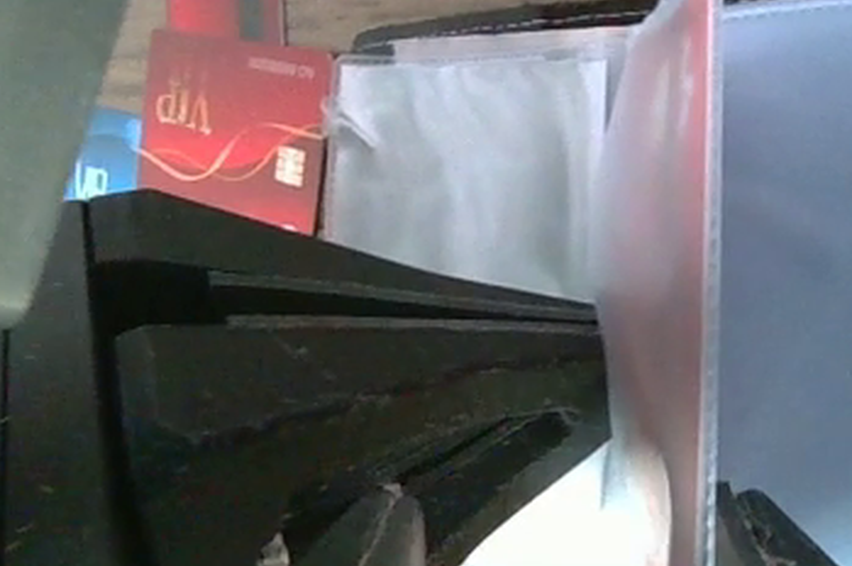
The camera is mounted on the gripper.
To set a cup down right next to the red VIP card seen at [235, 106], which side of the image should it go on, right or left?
left
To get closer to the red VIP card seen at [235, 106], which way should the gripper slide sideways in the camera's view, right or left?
left
